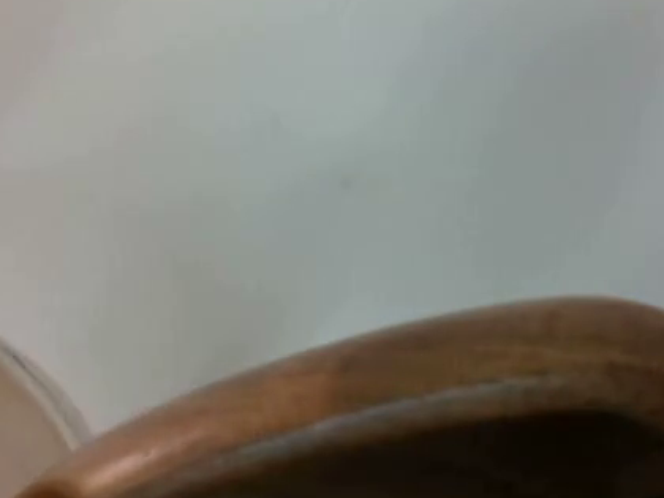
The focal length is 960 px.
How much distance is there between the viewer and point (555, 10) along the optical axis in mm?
405

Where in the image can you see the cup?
(494, 421)

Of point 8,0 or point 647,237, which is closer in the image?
point 647,237

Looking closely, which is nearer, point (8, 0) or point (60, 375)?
point (60, 375)

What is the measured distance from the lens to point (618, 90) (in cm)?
39.7

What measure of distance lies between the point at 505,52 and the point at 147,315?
182 millimetres

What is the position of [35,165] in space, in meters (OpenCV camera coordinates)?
(-0.122, -0.034, 0.406)

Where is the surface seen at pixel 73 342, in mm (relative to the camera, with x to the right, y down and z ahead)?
(-103, 38, 389)

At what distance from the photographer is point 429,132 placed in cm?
39.8

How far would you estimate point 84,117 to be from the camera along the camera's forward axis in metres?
0.41

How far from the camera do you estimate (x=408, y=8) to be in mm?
409

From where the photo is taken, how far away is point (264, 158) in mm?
400

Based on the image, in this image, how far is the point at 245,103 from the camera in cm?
40.5

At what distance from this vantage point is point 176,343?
0.39m

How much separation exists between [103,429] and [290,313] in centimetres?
8.6

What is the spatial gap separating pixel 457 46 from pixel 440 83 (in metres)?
0.02

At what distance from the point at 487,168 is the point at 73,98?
17.3cm
